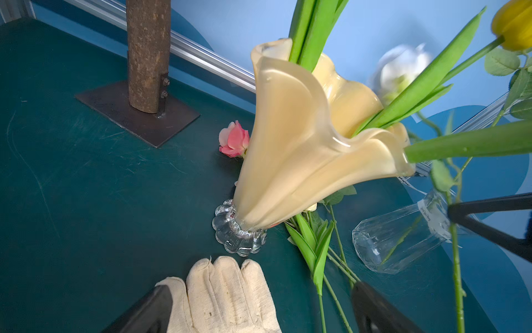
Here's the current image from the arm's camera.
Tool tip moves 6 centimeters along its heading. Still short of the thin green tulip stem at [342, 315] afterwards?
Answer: Yes
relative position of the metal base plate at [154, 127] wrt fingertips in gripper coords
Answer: Left: 18 centimeters, up: 2 centimeters and forward: 26 centimeters
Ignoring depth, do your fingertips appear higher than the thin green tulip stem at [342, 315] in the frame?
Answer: Yes
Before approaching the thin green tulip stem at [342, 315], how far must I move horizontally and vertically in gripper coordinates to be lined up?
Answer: Right: 12 centimeters and down: 21 centimeters
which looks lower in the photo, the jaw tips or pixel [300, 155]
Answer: The jaw tips
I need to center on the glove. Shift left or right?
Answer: Left
